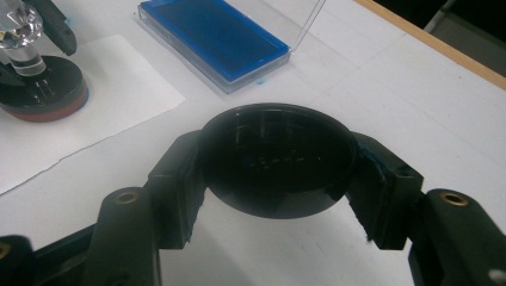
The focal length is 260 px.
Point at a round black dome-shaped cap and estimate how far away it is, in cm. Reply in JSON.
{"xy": [278, 149], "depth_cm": 10.6}
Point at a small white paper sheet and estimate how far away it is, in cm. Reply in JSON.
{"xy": [133, 94], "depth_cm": 20.6}
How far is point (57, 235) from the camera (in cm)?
13.8
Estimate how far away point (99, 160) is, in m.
0.168
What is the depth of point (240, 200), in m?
0.079
